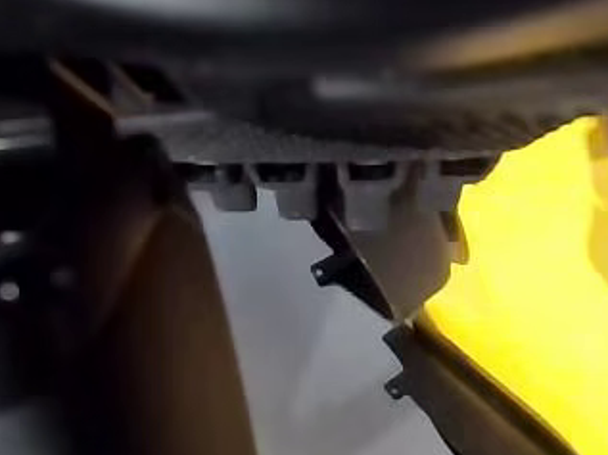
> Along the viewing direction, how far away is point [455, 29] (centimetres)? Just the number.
5.4
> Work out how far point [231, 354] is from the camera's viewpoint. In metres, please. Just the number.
0.081
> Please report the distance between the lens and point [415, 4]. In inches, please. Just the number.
2.1
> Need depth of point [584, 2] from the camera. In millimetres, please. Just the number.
53
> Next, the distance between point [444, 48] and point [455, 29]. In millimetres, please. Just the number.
2
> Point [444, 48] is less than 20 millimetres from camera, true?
no
